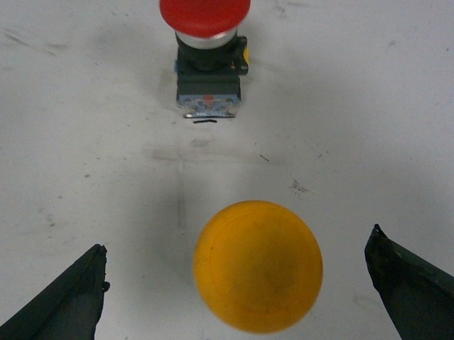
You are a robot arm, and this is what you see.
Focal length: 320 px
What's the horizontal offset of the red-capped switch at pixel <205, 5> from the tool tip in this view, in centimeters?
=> 0.5 to the left
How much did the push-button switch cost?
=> Can't tell from the photo.
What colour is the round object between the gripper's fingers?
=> Orange.
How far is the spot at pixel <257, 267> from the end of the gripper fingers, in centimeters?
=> 1.4
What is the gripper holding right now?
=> Nothing; its fingers are apart.
